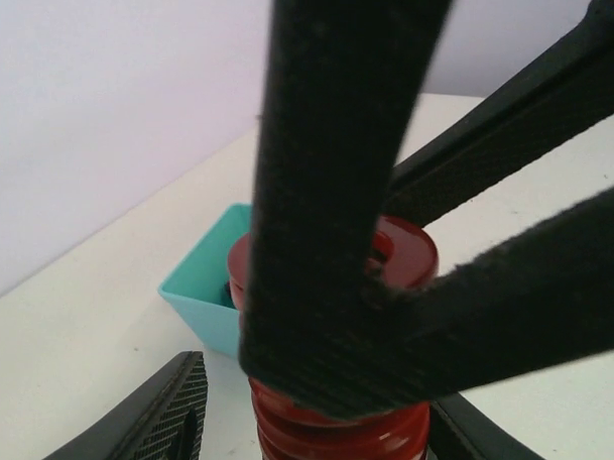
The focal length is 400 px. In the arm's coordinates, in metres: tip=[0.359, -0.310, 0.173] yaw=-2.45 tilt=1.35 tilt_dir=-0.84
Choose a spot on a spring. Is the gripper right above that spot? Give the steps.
Spring: pixel (338, 439)
Going straight down, the gripper lands: below the image
Gap right in the image ≈ 0.011 m
Gap up in the image ≈ -0.022 m (measured parallel to the ground, though from here the point appears above the landing spot)
Image right, in the arm's axes = (cos(yaw), sin(yaw)) = (cos(-2.45), sin(-2.45)) = (-0.770, -0.638)
Image up, in the arm's axes = (-sin(yaw), cos(yaw)) = (0.638, -0.770)
Move = gap right · image right + gap up · image up = 0.011 · (-0.770, -0.638) + (-0.022) · (0.638, -0.770) = (-0.023, 0.010) m
New position = tip + move = (0.359, -0.310) + (-0.023, 0.010) = (0.336, -0.300) m
Distance to move = √((-0.023)² + 0.010²) = 0.025 m
Lined up (within 0.02 m)? 0.025 ≥ 0.02, so no
